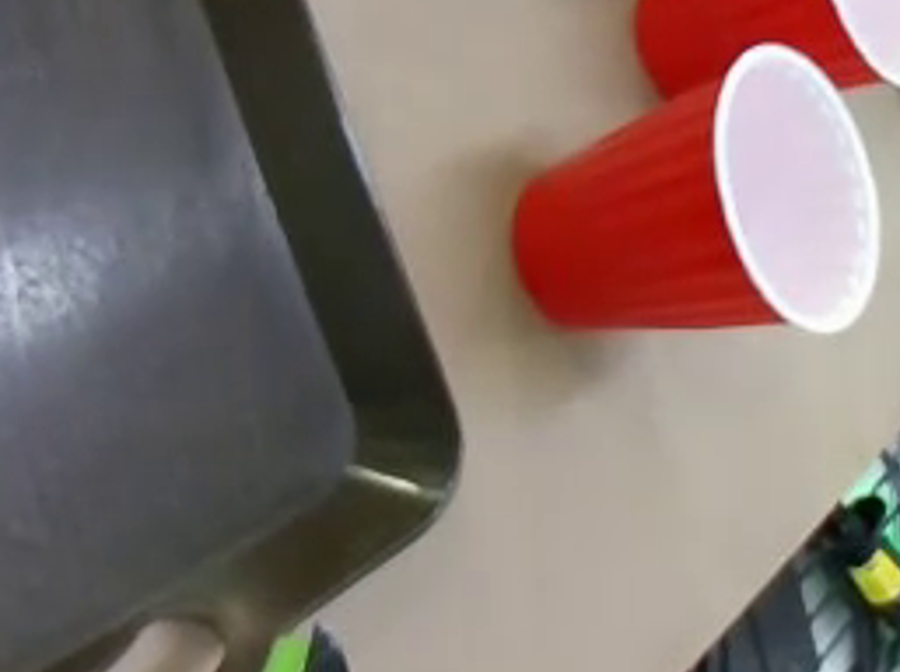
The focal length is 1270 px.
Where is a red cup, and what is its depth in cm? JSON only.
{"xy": [719, 211], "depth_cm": 39.8}
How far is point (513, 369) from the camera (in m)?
0.47
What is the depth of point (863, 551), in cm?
89.2
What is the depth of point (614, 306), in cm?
45.4
